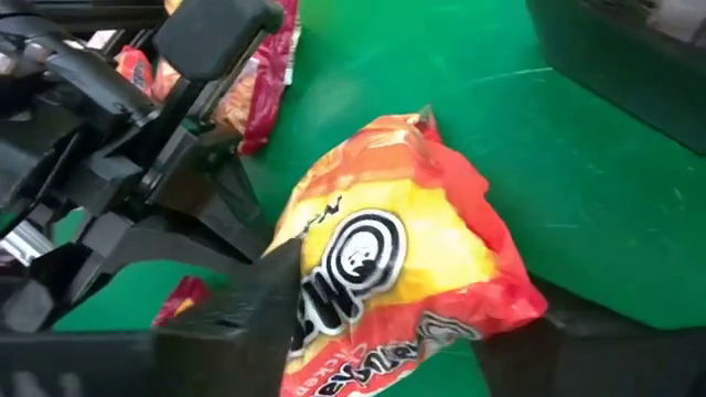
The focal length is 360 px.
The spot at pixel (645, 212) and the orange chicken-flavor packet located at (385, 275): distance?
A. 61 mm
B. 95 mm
B. 95 mm
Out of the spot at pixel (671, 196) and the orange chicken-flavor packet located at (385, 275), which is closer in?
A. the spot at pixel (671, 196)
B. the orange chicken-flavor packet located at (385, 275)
B. the orange chicken-flavor packet located at (385, 275)
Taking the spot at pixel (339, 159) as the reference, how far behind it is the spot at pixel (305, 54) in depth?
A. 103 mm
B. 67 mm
A. 103 mm
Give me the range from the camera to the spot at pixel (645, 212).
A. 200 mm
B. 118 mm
B. 118 mm
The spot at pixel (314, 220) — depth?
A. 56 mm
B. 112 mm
B. 112 mm
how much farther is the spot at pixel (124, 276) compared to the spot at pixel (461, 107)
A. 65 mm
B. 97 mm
B. 97 mm
